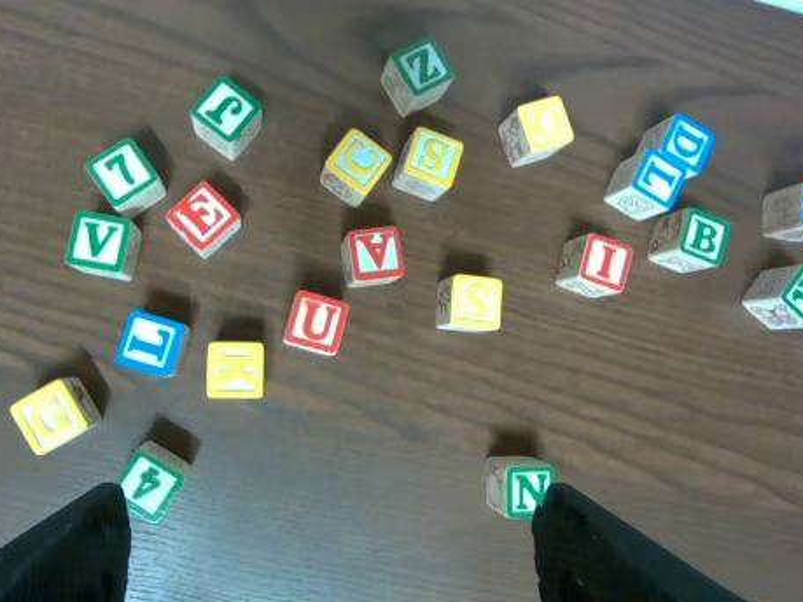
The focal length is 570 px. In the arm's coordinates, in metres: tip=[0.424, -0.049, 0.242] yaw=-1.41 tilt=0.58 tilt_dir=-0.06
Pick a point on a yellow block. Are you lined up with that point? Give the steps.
Yellow block: pixel (237, 357)
Where the gripper would land: (265, 415)
Error right in the image ≈ -0.017 m
Error up in the image ≈ 0.033 m
Image right, in the arm's axes = (cos(yaw), sin(yaw)) = (cos(-1.41), sin(-1.41)) = (0.160, -0.987)
Image up, in the arm's axes = (-sin(yaw), cos(yaw)) = (0.987, 0.160)
Move = error right × image right + error up × image up = -0.017 × (0.160, -0.987) + 0.033 × (0.987, 0.160) = (0.030, 0.022) m
Target = tip + move = (0.424, -0.049) + (0.030, 0.022) = (0.454, -0.027) m
Distance to move = √(0.030² + 0.022²) = 0.037 m
Lined up (within 0.02 m)? 0.037 ≥ 0.02, so no
